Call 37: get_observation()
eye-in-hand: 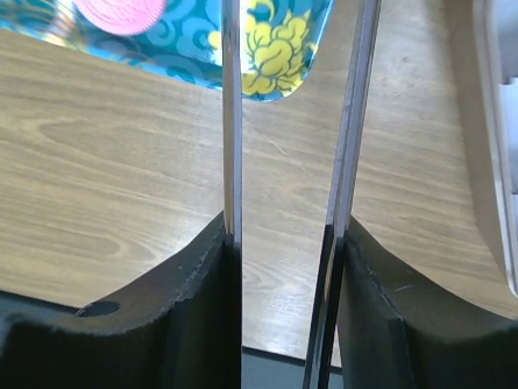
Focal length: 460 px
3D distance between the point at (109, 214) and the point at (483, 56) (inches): 8.8
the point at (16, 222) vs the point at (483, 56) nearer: point at (483, 56)
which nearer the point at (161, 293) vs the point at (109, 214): point at (161, 293)
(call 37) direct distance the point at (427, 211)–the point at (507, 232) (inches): 2.5
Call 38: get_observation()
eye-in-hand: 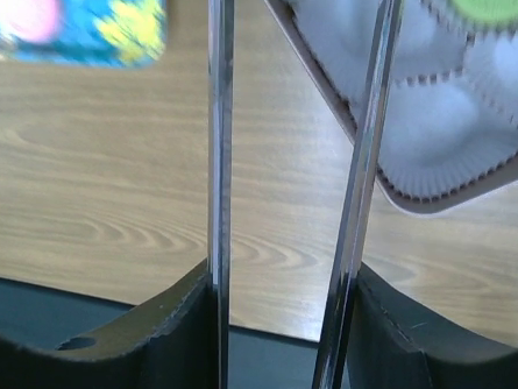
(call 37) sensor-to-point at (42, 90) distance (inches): 9.8
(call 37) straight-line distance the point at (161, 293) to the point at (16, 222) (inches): 9.9
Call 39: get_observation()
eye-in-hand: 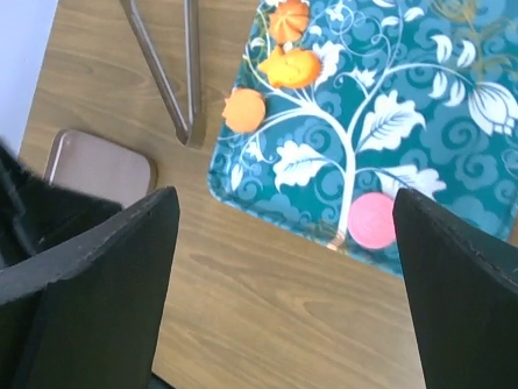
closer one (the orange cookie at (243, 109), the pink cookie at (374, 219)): pink cookie
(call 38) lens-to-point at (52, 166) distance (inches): 14.1
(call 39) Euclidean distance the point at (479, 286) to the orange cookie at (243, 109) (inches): 14.0
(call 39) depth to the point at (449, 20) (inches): 13.6
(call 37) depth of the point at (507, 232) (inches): 8.0
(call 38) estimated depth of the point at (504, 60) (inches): 8.1
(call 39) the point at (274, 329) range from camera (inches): 15.7
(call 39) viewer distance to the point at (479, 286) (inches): 3.4
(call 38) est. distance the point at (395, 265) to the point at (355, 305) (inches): 8.4
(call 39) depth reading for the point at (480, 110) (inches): 12.8
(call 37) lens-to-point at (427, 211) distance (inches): 10.5
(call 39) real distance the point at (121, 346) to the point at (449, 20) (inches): 13.6
